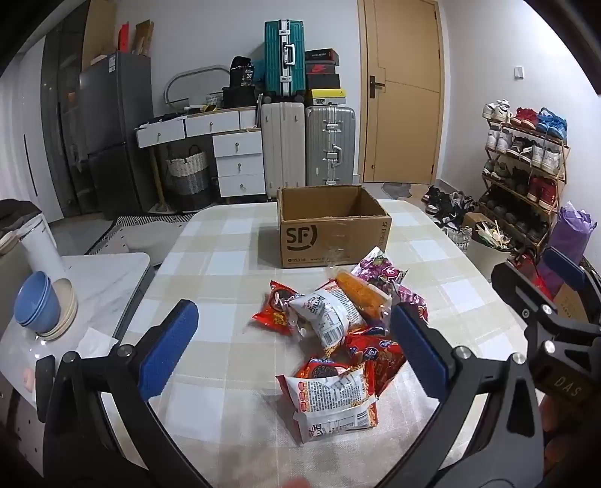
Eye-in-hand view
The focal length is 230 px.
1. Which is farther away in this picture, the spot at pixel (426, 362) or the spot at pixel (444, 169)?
spot at pixel (444, 169)
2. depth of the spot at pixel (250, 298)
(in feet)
1.3
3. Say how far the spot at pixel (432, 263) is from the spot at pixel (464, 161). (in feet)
8.7
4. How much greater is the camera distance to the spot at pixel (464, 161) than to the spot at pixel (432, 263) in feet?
5.7
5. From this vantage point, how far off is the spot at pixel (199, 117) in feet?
5.2
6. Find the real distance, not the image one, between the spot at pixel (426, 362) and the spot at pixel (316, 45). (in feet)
9.0
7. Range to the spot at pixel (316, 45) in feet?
6.1
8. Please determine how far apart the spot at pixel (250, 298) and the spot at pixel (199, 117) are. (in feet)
5.7
